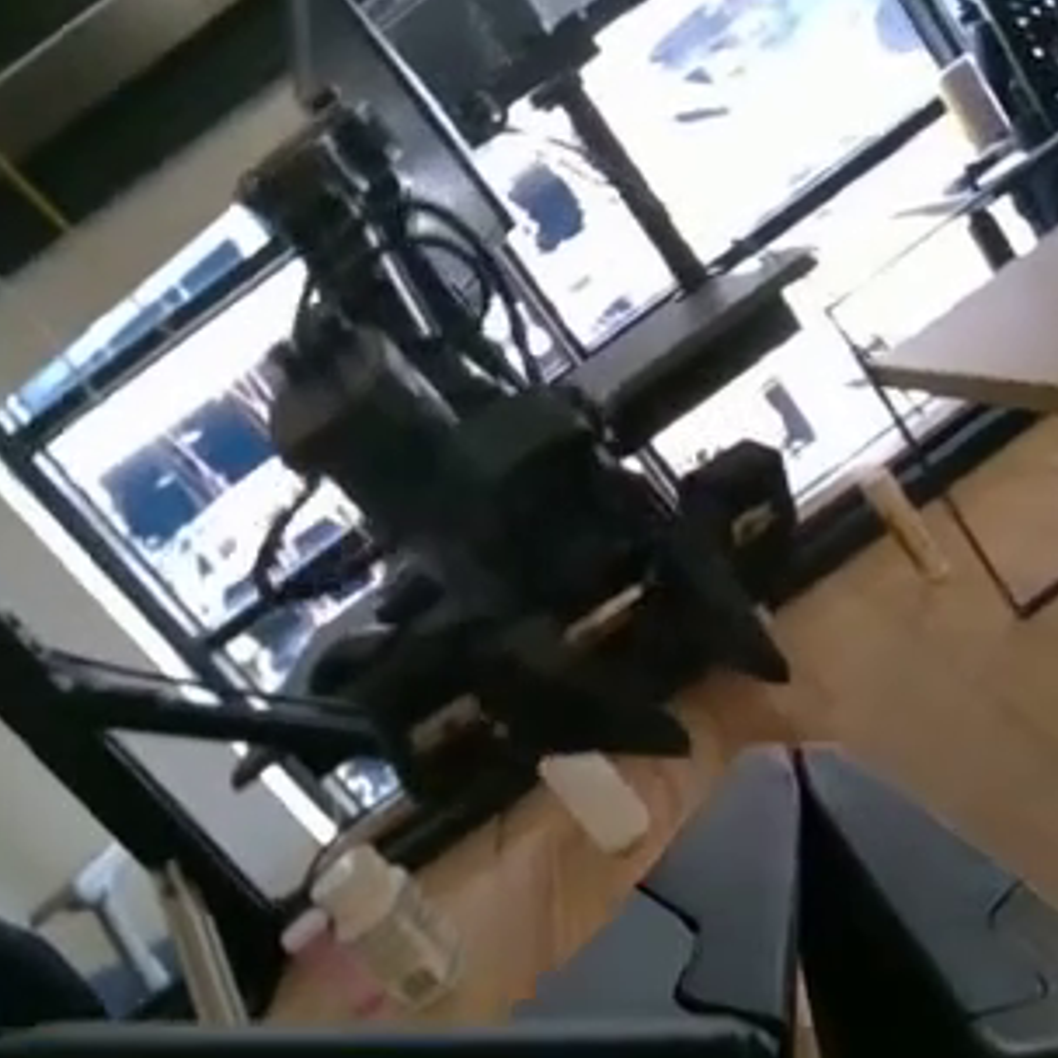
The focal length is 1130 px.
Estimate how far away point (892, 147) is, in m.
3.27
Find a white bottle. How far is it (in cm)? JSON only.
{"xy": [391, 930], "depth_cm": 57.8}
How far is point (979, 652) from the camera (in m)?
0.55
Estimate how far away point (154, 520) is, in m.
3.19
